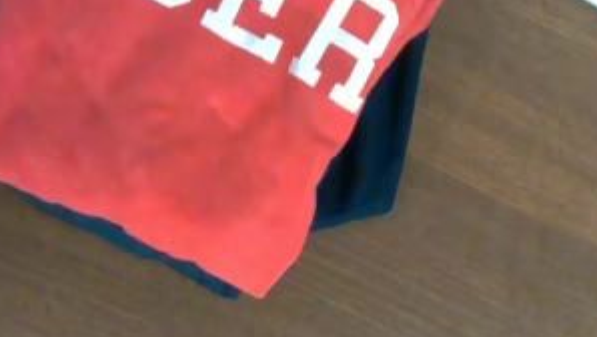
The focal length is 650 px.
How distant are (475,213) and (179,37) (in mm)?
212

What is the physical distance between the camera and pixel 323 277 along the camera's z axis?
38.0cm

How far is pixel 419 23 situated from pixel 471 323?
0.612 feet

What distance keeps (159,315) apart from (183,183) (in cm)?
12.3

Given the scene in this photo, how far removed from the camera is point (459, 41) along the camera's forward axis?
1.349 ft

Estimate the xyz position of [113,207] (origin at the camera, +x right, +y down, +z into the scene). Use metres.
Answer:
(-0.074, 0.017, 0.280)

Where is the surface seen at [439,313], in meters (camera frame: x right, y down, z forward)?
(0.085, 0.088, 0.382)

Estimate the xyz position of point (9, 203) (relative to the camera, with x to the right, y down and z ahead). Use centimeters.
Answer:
(-15.3, 2.0, 37.5)

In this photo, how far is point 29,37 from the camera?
275mm

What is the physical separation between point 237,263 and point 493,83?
216 millimetres

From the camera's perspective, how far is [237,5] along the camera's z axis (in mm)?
276

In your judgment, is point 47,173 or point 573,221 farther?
point 573,221

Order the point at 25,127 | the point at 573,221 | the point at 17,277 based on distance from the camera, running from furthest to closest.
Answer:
the point at 573,221
the point at 17,277
the point at 25,127

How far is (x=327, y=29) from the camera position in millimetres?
282

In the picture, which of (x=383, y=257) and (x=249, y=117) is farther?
(x=383, y=257)

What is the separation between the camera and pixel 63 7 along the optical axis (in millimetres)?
273

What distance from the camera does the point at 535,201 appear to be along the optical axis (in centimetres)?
39.8

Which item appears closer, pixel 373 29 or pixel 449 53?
pixel 373 29

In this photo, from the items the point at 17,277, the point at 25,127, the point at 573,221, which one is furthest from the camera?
the point at 573,221

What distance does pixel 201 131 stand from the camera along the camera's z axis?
27.9 cm

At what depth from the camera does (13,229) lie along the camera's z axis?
373mm

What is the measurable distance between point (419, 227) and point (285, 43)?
0.526ft

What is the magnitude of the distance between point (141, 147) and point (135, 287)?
0.123 meters
